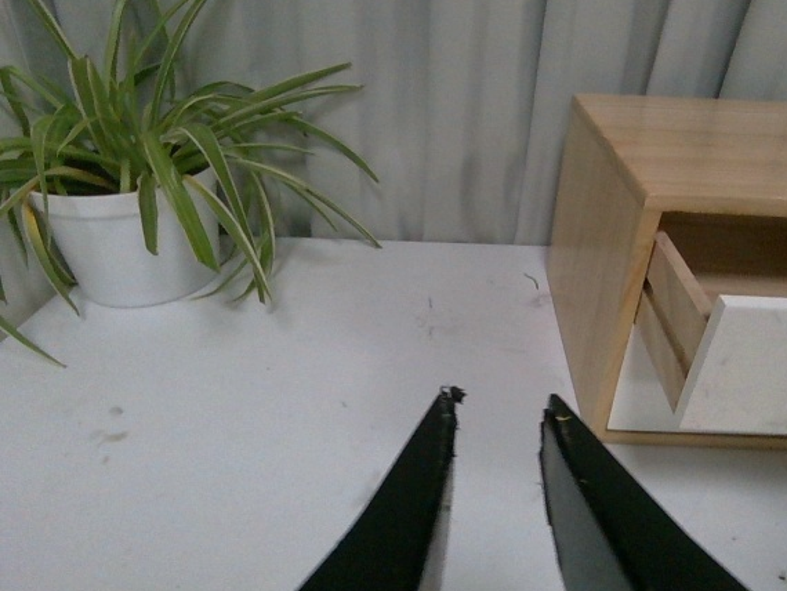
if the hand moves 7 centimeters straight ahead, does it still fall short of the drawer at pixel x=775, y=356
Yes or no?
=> Yes
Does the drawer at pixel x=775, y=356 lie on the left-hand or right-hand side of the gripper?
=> right
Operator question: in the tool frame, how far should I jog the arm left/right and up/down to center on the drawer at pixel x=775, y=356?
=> Right 14.6 centimeters, down 9.0 centimeters
